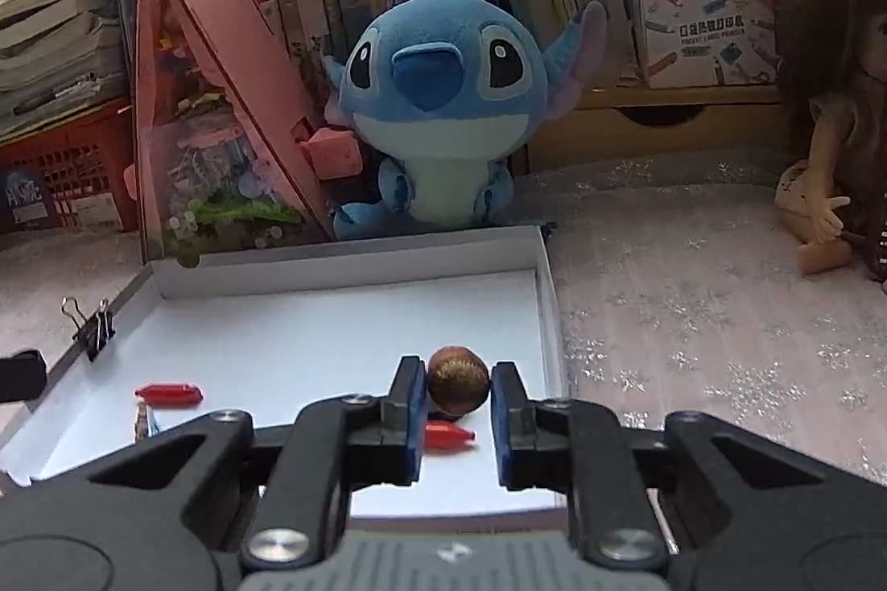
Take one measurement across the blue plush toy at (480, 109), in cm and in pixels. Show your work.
Physical size ≈ 19.0 cm
Endpoints: (330, 119), (575, 104)
Size in pixels = √((575 - 330)² + (119 - 104)²) = 245 px
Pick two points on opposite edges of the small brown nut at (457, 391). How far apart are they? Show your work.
Physical size ≈ 1.5 cm
Endpoints: (457, 346), (457, 416)
Size in pixels = 416 - 346 = 70 px
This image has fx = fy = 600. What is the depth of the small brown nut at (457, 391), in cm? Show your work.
Distance = focal length × physical size / size in pixels = 600 × 1.5 / 70 = 12.9 cm
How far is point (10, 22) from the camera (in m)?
0.475
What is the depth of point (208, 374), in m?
0.346
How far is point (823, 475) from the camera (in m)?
0.064
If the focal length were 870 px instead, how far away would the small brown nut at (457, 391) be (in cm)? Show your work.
Distance = focal length × physical size / size in pixels = 870 × 1.5 / 70 = 18.6 cm
